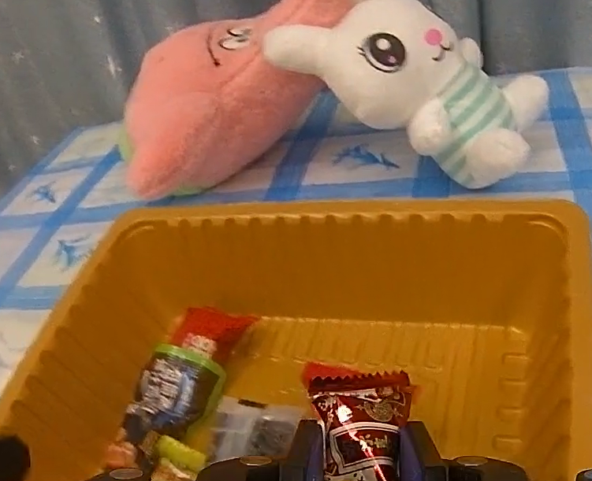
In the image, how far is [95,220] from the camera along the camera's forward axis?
1.722 ft

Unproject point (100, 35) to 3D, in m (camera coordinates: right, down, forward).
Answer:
(-0.253, -0.264, 0.697)

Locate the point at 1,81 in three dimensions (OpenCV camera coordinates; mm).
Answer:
(-443, -244, 785)

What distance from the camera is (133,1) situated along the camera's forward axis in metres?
0.676

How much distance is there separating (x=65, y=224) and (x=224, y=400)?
1.068ft

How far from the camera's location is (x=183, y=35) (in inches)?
18.45

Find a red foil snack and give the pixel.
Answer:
(362,440)

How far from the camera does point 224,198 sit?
49.4cm

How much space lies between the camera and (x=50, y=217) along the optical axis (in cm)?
55.6

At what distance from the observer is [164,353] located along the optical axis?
31.7 cm

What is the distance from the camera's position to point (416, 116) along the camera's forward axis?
0.383m

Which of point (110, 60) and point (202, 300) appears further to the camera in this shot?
point (110, 60)

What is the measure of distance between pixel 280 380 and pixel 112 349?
0.101m

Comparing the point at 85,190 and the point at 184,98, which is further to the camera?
the point at 85,190

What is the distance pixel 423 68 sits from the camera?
0.374m

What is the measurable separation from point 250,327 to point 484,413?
0.489 ft

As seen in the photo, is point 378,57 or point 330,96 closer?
point 378,57

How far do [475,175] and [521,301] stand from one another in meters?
0.124
